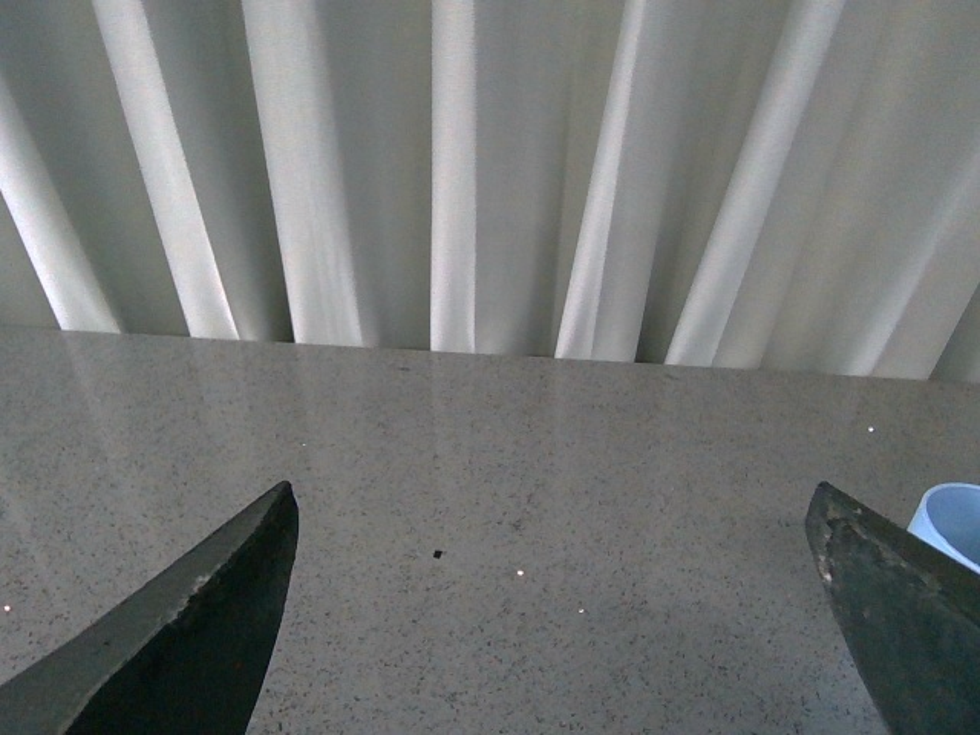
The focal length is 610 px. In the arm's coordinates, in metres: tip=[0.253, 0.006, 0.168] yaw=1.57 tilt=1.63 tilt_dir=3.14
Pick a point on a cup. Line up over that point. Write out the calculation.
Cup: pixel (947, 513)
Spot straight below the gripper: below the image
Error right in the image ≈ 0.269 m
Error up in the image ≈ 0.201 m
Image right, in the arm's axes = (cos(yaw), sin(yaw)) = (cos(1.57), sin(1.57)) = (0.001, 1.000)
Image up, in the arm's axes = (-sin(yaw), cos(yaw)) = (-1.000, 0.001)
Move = error right × image right + error up × image up = 0.269 × (0.001, 1.000) + 0.201 × (-1.000, 0.001) = (-0.201, 0.269) m
Goal = tip + move = (0.253, 0.006) + (-0.201, 0.269) = (0.052, 0.275) m
Distance to move = √((-0.201)² + 0.269²) = 0.336 m
Lined up before moving (within 0.02 m)? 0.336 ≥ 0.02, so no
